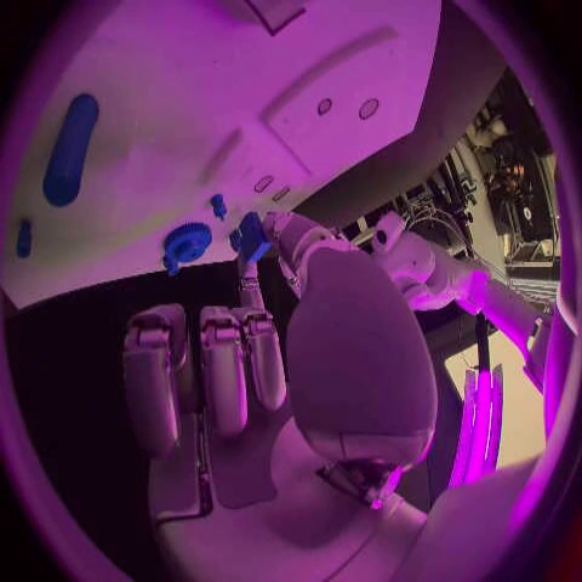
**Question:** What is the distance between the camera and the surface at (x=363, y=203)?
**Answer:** 39.0cm

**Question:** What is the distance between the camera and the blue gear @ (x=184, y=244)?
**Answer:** 16.5cm

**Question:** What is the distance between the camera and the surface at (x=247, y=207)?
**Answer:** 19.0cm

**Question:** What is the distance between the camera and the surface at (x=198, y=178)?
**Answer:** 11.3cm

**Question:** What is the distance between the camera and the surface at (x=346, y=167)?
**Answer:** 19.5cm

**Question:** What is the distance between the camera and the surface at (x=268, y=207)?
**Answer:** 20.6cm

